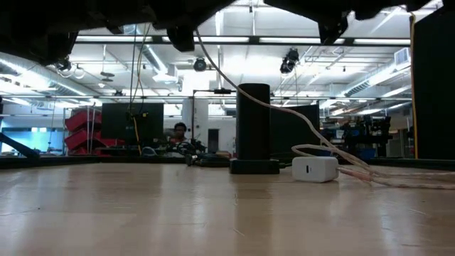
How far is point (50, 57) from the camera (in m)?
0.251
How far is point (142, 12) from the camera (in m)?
0.200
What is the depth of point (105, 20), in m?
0.203
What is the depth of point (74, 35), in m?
0.263
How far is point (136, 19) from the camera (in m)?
0.208
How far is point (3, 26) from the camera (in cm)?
18.3
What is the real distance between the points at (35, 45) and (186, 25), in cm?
15.4
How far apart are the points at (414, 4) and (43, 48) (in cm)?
34.2
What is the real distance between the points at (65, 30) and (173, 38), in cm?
10.2
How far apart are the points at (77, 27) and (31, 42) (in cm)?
3.8
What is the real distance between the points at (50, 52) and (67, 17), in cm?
7.3
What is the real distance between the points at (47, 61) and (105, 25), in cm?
9.9
